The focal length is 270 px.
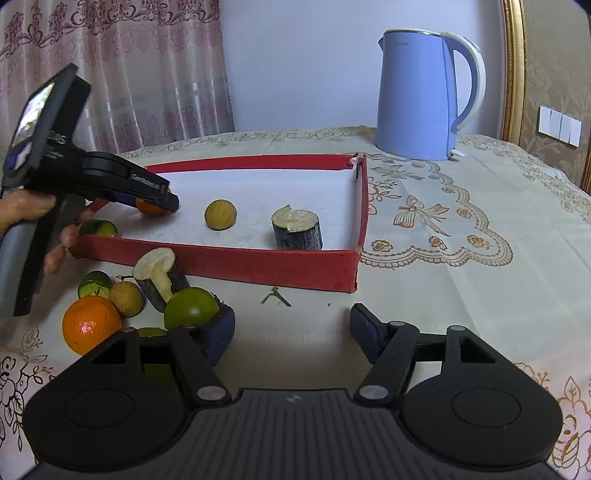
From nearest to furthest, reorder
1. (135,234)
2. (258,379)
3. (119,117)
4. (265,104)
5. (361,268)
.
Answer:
(258,379), (361,268), (135,234), (119,117), (265,104)

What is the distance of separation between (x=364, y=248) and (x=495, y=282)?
11.6 cm

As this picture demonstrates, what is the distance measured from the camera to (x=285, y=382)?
133 mm

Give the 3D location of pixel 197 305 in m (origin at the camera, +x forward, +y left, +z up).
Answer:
(0.146, 0.053, -0.033)

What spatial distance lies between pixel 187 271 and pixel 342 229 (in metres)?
0.138

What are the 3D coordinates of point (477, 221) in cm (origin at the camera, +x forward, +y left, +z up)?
(24.8, -19.7, 2.6)

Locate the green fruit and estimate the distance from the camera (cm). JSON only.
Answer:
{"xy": [190, 308], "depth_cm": 14.4}

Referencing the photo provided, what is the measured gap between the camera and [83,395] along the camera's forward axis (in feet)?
0.145

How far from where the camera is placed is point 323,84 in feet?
3.321

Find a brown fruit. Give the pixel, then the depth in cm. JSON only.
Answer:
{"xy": [125, 299], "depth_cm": 16.5}

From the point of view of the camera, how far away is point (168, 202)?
0.787 feet

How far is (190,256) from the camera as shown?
19.0 cm

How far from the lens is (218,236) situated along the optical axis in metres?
0.253

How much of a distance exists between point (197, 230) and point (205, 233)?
0.044ft

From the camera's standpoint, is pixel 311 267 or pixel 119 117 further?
pixel 119 117

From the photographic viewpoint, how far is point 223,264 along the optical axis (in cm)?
18.9

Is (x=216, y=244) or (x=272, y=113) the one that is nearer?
(x=216, y=244)

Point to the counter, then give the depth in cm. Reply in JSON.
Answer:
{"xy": [461, 281], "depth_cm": 18.1}

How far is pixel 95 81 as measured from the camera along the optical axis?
710mm

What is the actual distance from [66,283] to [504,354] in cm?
36.7
